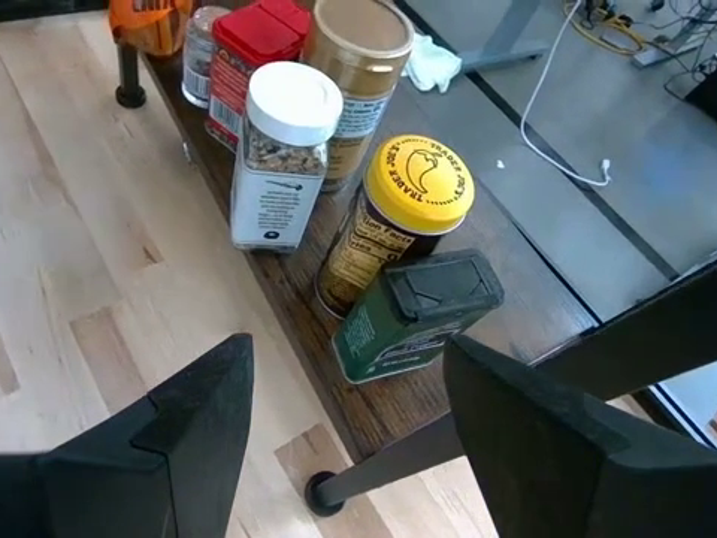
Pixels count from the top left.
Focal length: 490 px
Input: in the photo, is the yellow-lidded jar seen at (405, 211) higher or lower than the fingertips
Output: higher
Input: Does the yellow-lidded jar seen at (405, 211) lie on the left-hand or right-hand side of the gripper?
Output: right
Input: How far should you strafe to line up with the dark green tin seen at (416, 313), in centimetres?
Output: right by 4
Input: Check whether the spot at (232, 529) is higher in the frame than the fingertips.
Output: no
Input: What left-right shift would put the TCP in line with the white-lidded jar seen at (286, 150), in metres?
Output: left by 0.02
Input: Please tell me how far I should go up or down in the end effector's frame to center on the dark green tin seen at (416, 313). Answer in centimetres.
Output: down by 3
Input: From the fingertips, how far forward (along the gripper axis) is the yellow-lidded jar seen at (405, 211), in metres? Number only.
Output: 0.11
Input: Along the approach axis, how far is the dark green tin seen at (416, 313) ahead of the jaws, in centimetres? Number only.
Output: 9
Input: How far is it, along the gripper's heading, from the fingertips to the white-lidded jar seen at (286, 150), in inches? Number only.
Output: 5
